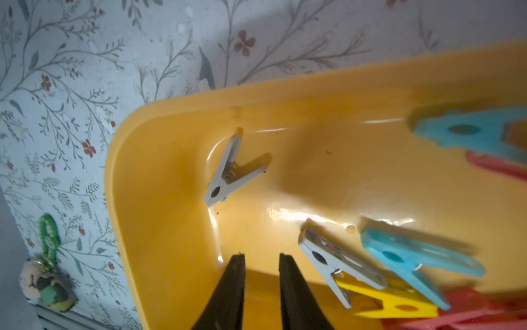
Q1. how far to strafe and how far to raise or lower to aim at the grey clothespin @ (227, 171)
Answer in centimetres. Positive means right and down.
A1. [-2.6, -2.2]

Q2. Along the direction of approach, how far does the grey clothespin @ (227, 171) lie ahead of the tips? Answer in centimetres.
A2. 5.5

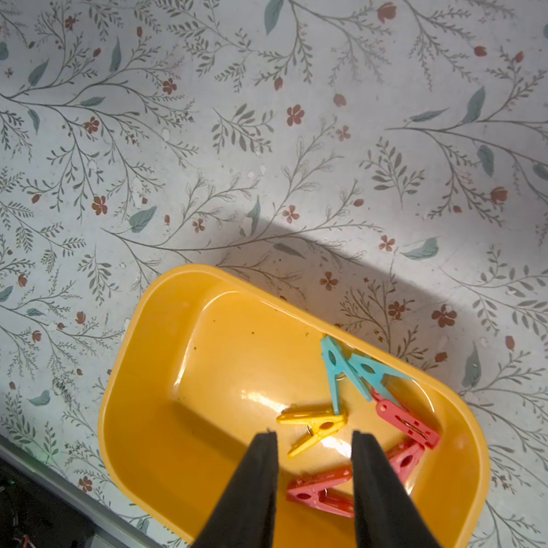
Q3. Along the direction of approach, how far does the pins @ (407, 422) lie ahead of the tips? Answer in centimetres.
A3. 9.9

